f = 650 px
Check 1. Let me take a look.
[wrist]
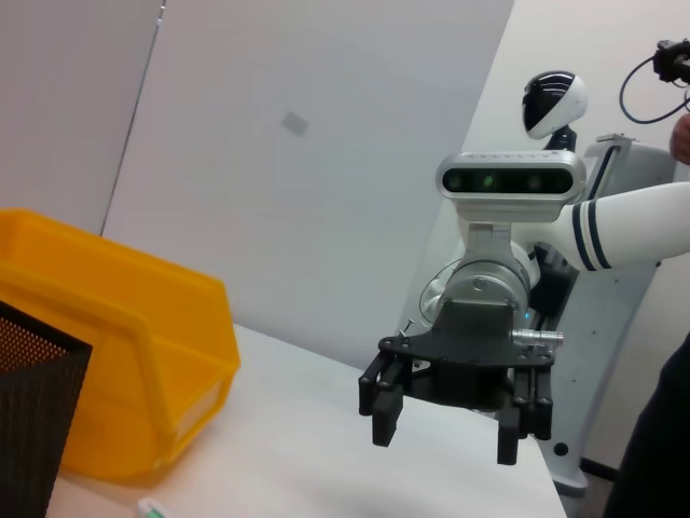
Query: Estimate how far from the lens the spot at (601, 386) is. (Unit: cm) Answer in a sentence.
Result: Looking through the camera, the spot at (601, 386) is about 196.3 centimetres away.
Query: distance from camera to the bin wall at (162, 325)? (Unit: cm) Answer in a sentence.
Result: From the lens, the bin wall at (162, 325) is about 52.6 centimetres away.
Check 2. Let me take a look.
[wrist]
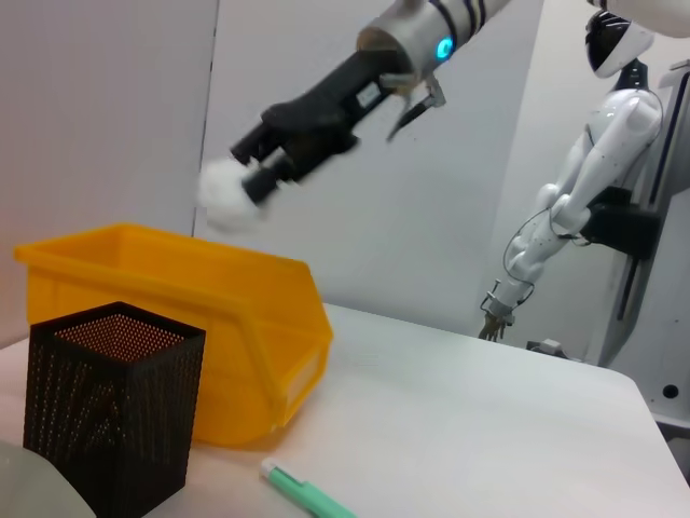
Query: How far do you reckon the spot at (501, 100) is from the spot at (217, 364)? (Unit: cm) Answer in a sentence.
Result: distance from the spot at (501, 100) to the spot at (217, 364) is roughly 52.1 centimetres
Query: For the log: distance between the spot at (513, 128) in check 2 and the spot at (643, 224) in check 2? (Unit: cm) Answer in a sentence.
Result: The distance from the spot at (513, 128) in check 2 to the spot at (643, 224) in check 2 is 126.4 centimetres.
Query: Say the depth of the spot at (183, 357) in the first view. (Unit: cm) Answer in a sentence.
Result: The spot at (183, 357) in the first view sits 52.3 centimetres from the camera.
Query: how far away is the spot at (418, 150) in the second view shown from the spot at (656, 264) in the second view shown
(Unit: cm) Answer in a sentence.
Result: A string stretched from the spot at (656, 264) in the second view shown to the spot at (418, 150) in the second view shown would measure 134.7 centimetres.
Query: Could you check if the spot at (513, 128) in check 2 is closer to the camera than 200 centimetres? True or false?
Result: True
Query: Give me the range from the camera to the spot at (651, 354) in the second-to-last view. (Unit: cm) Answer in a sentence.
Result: The depth of the spot at (651, 354) in the second-to-last view is 253.6 centimetres.
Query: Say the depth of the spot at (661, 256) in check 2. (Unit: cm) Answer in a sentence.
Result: The spot at (661, 256) in check 2 has a depth from the camera of 189.5 centimetres.
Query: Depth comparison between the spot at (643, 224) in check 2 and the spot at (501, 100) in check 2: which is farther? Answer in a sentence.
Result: Between the spot at (643, 224) in check 2 and the spot at (501, 100) in check 2, the greater distance from the camera belongs to the spot at (643, 224) in check 2.
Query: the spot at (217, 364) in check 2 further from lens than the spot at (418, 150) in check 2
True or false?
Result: False
